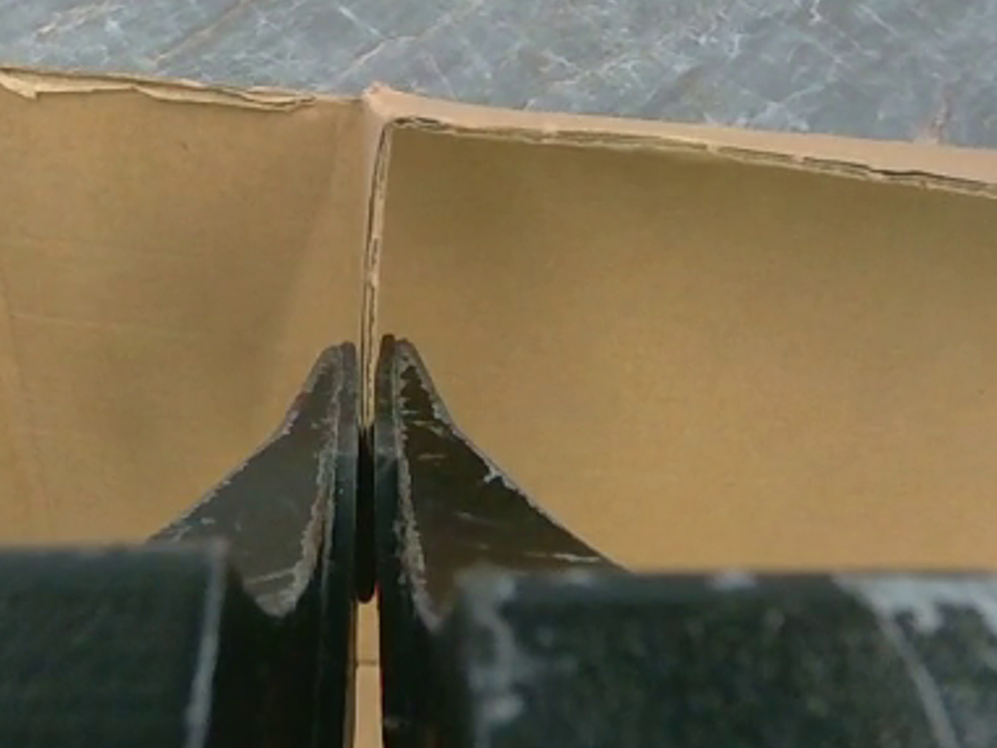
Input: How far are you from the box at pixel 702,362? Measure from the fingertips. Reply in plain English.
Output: Around 7.6 cm to the box.
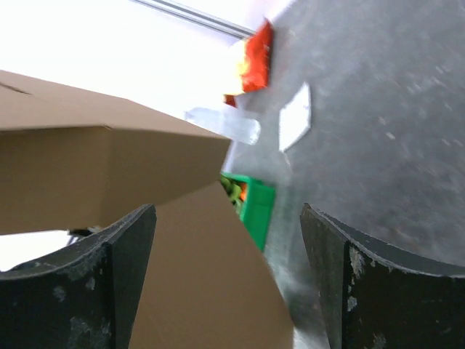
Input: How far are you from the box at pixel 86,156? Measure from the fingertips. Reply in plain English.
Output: Around 8.0 cm to the box at pixel 86,156.
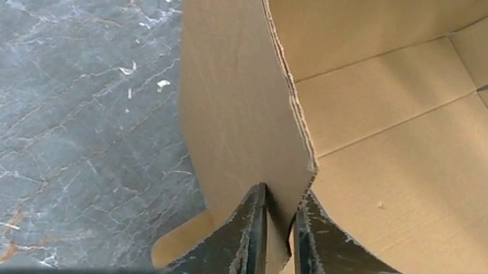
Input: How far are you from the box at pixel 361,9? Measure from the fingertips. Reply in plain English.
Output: Around 16.7 cm to the box.
